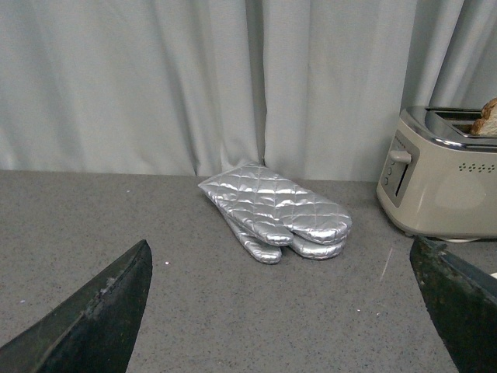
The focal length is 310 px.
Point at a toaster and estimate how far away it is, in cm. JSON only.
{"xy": [437, 186], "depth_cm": 47.0}
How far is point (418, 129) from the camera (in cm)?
48.1
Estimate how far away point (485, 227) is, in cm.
50.6
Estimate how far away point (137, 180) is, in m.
0.671
